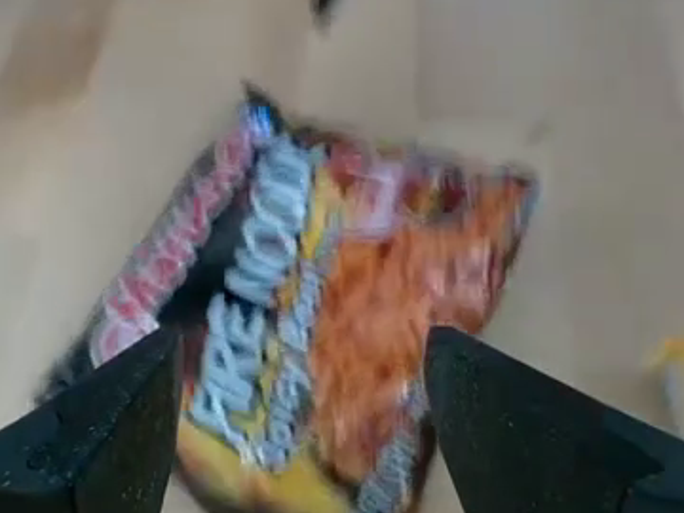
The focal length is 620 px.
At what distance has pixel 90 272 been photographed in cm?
21.7

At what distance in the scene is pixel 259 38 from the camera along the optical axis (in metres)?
0.266

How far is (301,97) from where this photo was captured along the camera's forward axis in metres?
0.251

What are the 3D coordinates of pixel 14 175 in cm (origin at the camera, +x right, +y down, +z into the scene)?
(-13.5, -3.3, 23.5)

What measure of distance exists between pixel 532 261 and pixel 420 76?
0.088 metres

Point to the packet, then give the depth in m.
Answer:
(335, 255), 0.184 m

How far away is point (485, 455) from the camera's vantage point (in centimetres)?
8.8

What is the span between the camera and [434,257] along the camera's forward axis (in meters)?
0.188

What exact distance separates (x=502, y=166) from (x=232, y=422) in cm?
13.5

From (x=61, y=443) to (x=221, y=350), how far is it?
11.5cm

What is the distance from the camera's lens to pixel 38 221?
0.742 ft

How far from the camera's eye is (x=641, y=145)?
0.238 metres

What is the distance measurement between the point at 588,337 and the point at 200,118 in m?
0.162

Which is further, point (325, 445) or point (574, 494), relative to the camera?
point (325, 445)

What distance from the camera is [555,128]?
24.2 centimetres

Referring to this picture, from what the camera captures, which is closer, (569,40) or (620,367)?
(620,367)

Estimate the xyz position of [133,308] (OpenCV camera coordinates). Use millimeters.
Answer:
(-64, 16, 181)

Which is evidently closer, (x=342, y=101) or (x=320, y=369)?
(x=320, y=369)
